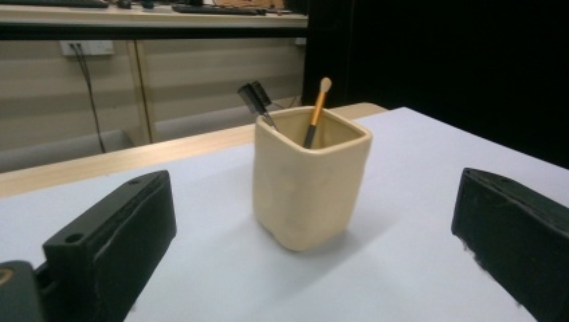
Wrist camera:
the spot at pixel (x=431, y=262) distance from lens: 27 cm
the spot at pixel (x=34, y=260) depth from viewpoint: 23 cm
distance between the spot at pixel (x=38, y=43) and the spot at pixel (x=104, y=134): 41 cm
